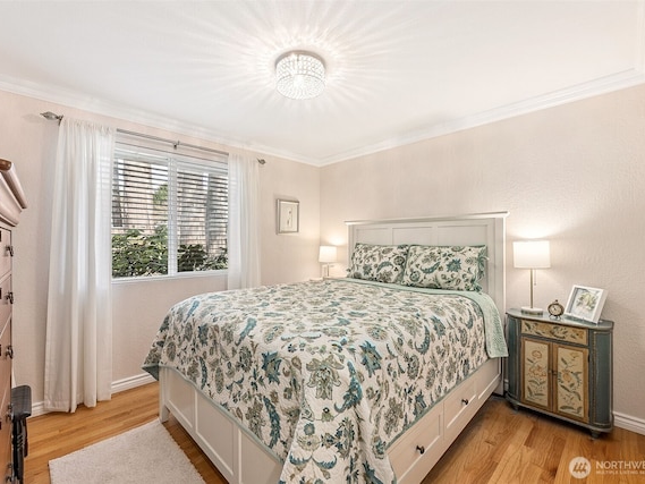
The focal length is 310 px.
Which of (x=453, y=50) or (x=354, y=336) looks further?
(x=453, y=50)

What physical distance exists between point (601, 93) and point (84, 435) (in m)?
4.39

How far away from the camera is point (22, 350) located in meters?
2.21

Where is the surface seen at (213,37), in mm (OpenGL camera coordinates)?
(-638, 1191, -1782)

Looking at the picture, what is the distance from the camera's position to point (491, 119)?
2870 mm

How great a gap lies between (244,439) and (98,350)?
1.80m

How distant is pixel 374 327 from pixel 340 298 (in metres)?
0.73

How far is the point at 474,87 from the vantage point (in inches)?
96.1

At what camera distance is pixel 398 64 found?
2.09 meters

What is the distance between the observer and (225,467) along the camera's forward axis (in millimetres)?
1552

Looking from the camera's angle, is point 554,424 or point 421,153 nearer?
point 554,424

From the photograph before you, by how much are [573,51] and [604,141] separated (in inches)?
29.5

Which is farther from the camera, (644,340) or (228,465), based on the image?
(644,340)

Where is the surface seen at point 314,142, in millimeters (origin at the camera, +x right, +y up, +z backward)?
(-100, 1179, -3655)

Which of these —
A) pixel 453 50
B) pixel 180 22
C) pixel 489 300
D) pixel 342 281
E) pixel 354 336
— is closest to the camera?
pixel 354 336

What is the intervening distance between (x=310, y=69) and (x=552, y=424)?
2928 mm

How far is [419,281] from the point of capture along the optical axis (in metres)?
2.80

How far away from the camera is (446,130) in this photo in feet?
10.4

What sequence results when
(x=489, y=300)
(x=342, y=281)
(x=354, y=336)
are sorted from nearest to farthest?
1. (x=354, y=336)
2. (x=489, y=300)
3. (x=342, y=281)

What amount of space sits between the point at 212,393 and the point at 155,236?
6.18ft

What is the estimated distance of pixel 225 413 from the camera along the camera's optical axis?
1.52m

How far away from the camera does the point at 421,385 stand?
61.4 inches

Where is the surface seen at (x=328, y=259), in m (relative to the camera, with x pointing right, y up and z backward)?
(0.07, -0.22, -4.04)
